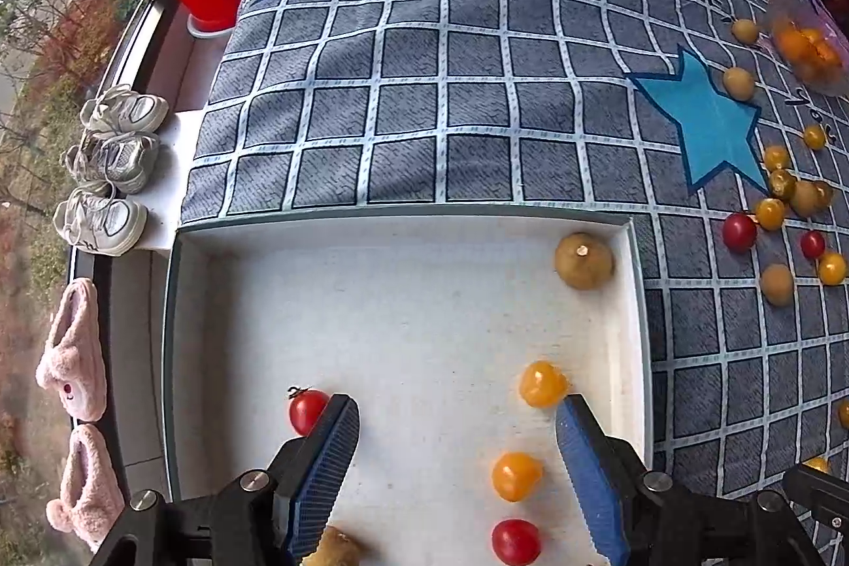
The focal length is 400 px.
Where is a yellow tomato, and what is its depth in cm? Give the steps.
Position in the image: (542, 386)
Edges: (525, 401), (558, 368)
Size in pixels = √((558 - 525)² + (401 - 368)²) = 47 px
Physical size ≈ 2.0 cm
Depth = focal length × physical size / size in pixels = 400 × 2.0 / 47 = 17.0 cm
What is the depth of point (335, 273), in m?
0.18
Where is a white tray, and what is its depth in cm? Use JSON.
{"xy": [418, 312], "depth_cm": 18.4}
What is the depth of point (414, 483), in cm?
16.9
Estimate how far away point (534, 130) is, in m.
0.20
